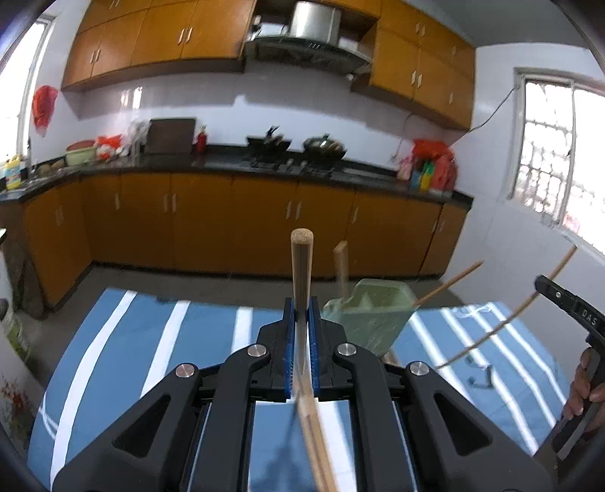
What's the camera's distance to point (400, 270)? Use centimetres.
180.7 cm
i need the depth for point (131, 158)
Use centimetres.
129.1 cm
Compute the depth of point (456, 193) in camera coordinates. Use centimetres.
181.0 cm
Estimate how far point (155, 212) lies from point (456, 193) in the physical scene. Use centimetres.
244.1 cm
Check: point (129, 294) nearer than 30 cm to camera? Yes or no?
No
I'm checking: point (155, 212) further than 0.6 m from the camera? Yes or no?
Yes
